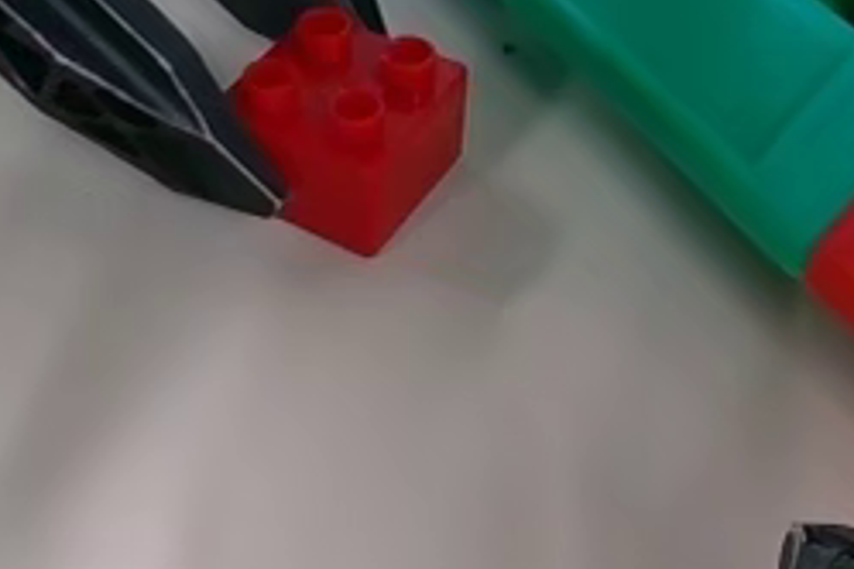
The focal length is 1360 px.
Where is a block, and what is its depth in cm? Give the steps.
Location: (358, 114)
Endpoints: (269, 51), (430, 189)
Size in pixels = √((430 − 269)² + (189 − 51)²) = 212 px
Real size ≈ 3.5 cm
Distance = focal length × real size ÷ size in pixels = 1360 × 3.5 ÷ 212 = 22.5 cm
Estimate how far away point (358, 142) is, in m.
0.212
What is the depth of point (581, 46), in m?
0.211
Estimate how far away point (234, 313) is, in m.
0.215
